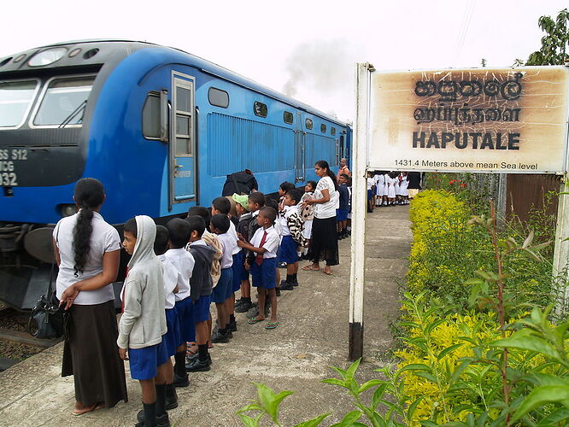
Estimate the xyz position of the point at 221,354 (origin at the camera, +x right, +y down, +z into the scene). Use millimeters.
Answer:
(-561, 1263, 4355)

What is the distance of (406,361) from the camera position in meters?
2.48

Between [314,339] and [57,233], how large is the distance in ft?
8.30

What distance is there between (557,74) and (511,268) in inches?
57.4

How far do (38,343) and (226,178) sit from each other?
3.64 m

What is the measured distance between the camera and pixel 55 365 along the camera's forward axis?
4.16 metres

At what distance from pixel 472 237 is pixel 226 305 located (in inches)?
93.6

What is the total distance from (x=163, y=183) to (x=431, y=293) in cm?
346

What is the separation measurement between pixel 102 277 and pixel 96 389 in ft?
2.64

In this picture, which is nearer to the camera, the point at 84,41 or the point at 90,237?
the point at 90,237

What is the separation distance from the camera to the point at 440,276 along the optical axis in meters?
3.96

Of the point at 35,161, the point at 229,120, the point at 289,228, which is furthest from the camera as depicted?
the point at 229,120

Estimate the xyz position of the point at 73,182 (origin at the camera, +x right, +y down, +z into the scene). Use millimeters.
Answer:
(-2157, -318, 4977)

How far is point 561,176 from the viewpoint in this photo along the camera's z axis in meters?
3.63

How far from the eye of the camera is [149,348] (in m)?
3.07

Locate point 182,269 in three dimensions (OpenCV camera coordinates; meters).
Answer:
(-0.76, 0.42, 3.65)

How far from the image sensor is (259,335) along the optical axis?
4.85 m

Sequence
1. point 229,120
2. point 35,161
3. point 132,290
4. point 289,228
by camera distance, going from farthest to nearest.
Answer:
1. point 229,120
2. point 289,228
3. point 35,161
4. point 132,290

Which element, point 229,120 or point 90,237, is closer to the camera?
point 90,237

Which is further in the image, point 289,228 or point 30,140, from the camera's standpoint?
point 289,228

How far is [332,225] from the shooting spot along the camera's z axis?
7184 mm

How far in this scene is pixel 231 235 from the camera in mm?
4738

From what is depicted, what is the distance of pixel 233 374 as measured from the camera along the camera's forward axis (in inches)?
155
